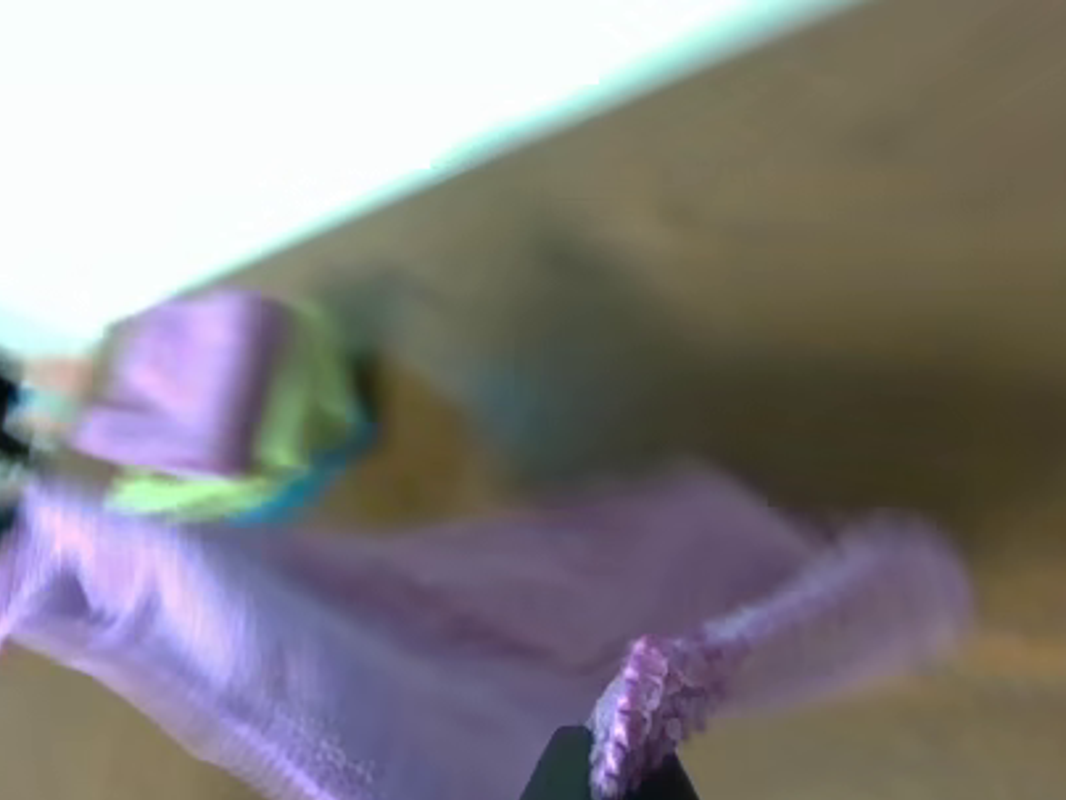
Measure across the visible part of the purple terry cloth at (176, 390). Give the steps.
Real size ≈ 11.2 cm
Edge pixels: (157, 468), (202, 294)
Apparent size = √((202 - 157)² + (468 - 294)²) = 180 px
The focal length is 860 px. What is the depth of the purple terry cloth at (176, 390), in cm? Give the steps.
Distance = focal length × real size / apparent size = 860 × 11.2 / 180 = 53.5 cm
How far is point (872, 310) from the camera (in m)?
0.350
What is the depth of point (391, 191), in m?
0.644
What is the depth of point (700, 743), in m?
0.334
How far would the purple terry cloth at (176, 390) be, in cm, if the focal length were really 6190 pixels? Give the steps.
Distance = focal length × real size / apparent size = 6190 × 11.2 / 180 = 385.2 cm
